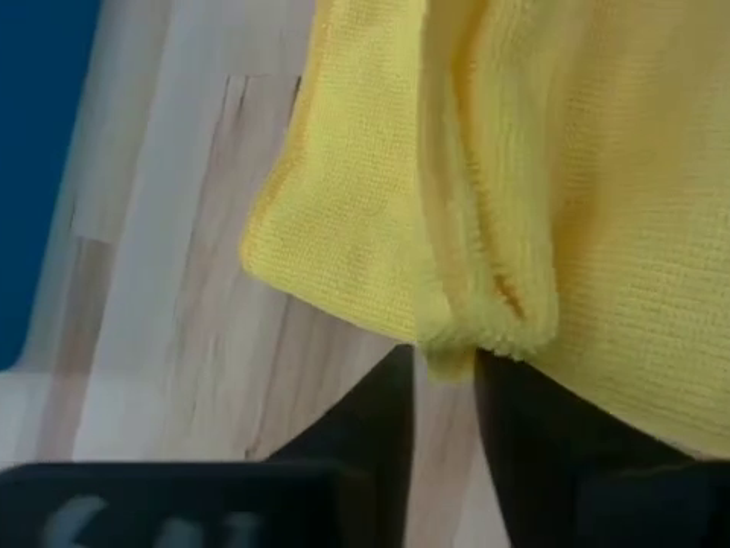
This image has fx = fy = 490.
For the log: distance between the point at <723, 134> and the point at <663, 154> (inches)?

0.5

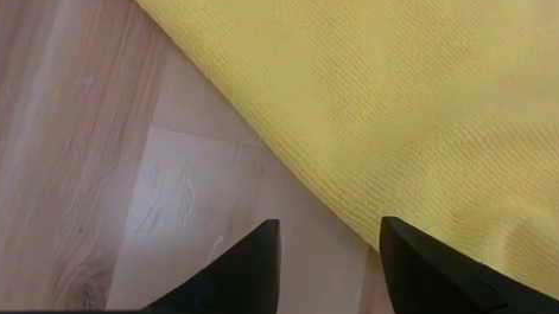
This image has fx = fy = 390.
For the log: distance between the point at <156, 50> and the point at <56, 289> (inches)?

3.6

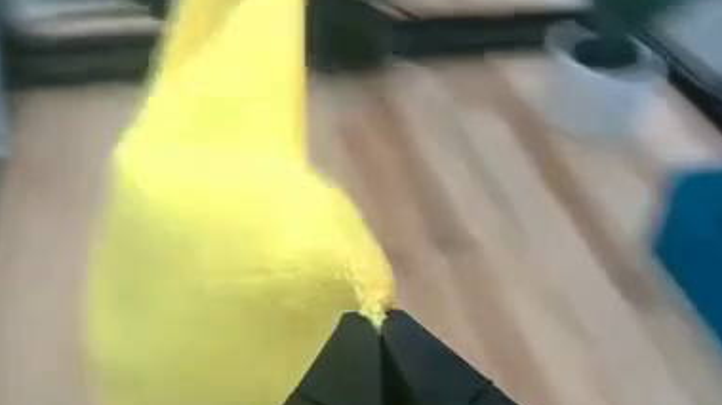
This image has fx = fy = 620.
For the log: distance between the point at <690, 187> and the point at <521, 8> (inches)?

13.8

